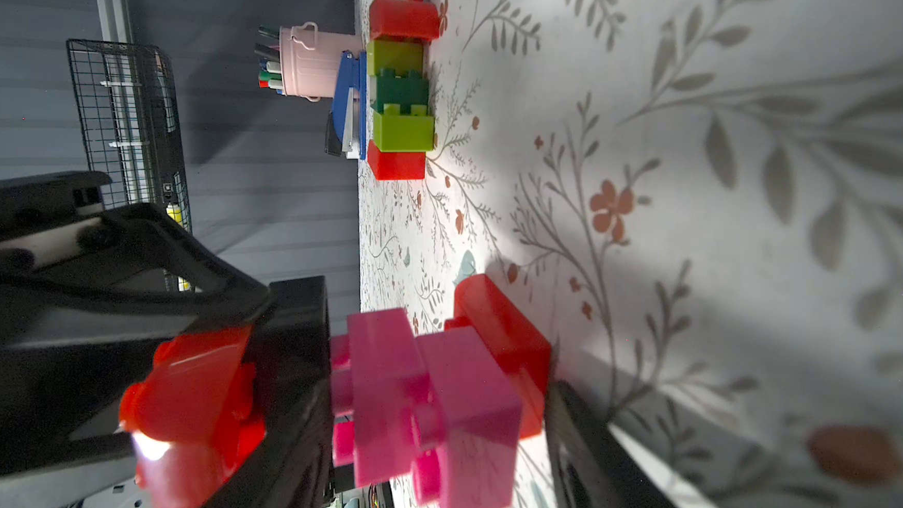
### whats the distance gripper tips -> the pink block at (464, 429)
1.7 cm

